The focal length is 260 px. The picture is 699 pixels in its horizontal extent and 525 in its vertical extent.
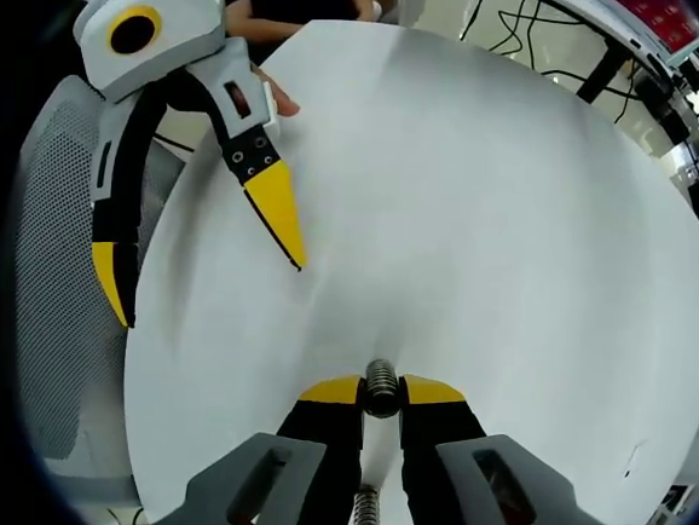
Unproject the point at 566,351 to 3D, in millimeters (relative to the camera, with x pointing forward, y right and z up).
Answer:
(128, 156, -65)

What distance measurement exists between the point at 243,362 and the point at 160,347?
0.080 metres

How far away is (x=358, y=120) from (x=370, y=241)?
10.3 cm

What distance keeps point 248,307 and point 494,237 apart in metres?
0.167

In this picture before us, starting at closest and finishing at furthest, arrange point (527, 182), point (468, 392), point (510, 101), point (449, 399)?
1. point (449, 399)
2. point (468, 392)
3. point (527, 182)
4. point (510, 101)

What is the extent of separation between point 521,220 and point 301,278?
0.519 ft

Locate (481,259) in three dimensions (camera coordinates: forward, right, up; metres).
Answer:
(0.149, 0.085, 0.002)

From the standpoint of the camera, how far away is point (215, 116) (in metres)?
0.097

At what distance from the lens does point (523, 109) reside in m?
0.179

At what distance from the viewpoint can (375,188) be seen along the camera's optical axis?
0.165 m

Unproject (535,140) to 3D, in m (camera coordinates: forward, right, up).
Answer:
(0.169, 0.167, 0.114)

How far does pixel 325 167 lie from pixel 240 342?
0.132 metres

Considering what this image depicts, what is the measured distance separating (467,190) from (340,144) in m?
0.098

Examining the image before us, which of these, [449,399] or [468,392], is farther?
[468,392]

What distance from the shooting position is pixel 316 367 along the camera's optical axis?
14.2 cm

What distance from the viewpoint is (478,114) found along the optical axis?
178mm

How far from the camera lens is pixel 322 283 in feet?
0.502

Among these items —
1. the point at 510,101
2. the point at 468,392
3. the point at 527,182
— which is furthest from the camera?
the point at 510,101

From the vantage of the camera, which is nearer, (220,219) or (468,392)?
(468,392)

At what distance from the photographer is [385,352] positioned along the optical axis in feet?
0.462

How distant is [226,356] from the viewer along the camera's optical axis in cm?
14.7

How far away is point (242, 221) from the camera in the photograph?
6.59 inches

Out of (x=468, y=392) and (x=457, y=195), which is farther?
(x=457, y=195)
